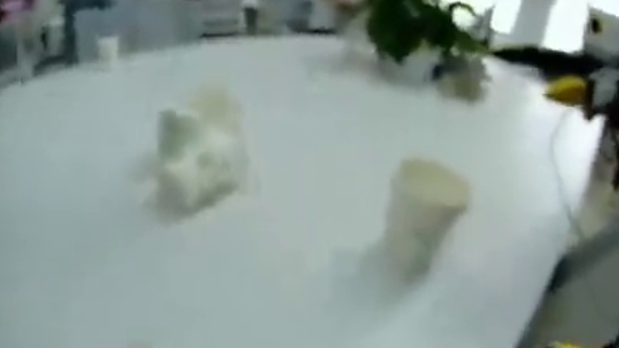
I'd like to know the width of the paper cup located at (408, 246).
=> 6 centimetres
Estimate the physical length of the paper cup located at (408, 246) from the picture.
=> 10 centimetres
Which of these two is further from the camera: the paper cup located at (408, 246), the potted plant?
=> the potted plant
